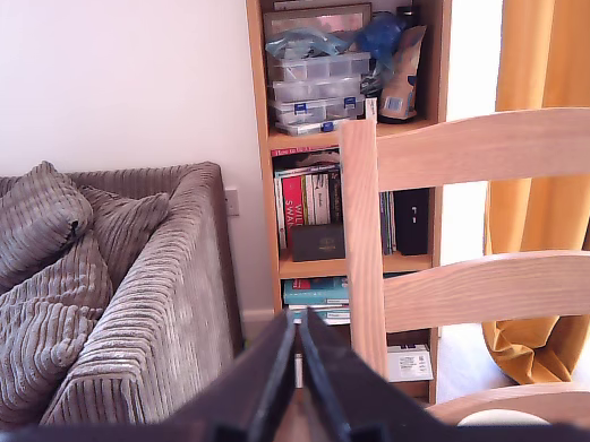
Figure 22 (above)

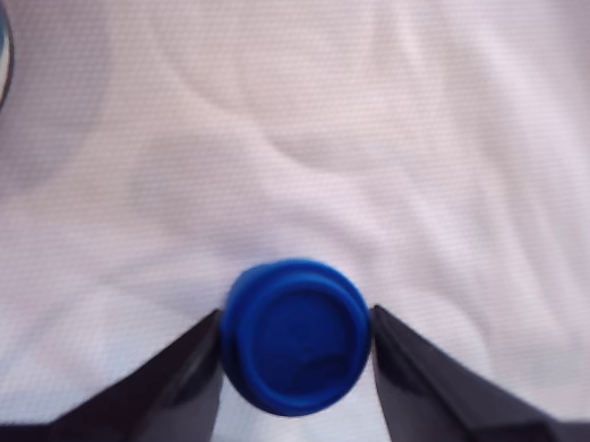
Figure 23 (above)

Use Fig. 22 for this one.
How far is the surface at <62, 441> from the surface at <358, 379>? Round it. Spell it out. Two inches.
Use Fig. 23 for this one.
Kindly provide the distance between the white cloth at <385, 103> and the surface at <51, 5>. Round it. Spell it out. Four inches.
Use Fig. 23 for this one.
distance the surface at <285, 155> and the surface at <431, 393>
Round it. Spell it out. Four inches.
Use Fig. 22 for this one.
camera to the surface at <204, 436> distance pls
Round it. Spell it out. Two inches.
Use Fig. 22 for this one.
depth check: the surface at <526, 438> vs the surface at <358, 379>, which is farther The surface at <358, 379>.
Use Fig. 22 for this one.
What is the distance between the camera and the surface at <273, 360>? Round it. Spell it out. Four inches.
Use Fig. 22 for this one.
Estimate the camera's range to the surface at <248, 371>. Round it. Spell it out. Four inches.
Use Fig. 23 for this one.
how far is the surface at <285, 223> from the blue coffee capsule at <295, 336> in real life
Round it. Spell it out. Three inches.
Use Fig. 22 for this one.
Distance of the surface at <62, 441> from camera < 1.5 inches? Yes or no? No.
